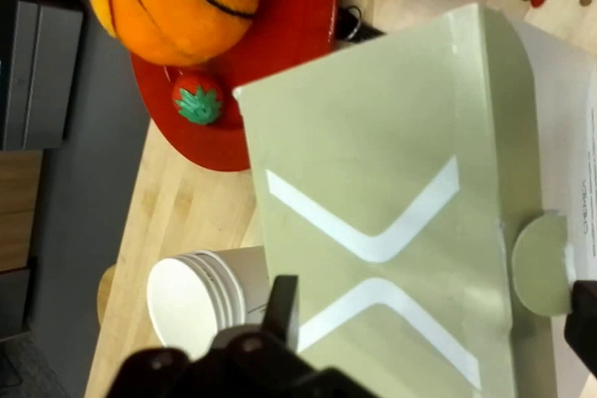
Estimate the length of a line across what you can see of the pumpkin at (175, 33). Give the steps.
Actual size ≈ 10.0 cm
Edge pixels: (108, 33), (245, 33)
Size in the image = 245 − 108 = 137 px
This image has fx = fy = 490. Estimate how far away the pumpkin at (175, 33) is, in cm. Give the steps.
Depth = focal length × actual size ÷ size in the image = 490 × 10.0 ÷ 137 = 35.8 cm
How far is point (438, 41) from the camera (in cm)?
14.7
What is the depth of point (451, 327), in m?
0.162
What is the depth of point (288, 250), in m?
0.205
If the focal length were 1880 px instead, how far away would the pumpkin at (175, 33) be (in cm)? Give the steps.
Depth = focal length × actual size ÷ size in the image = 1880 × 10.0 ÷ 137 = 137.2 cm
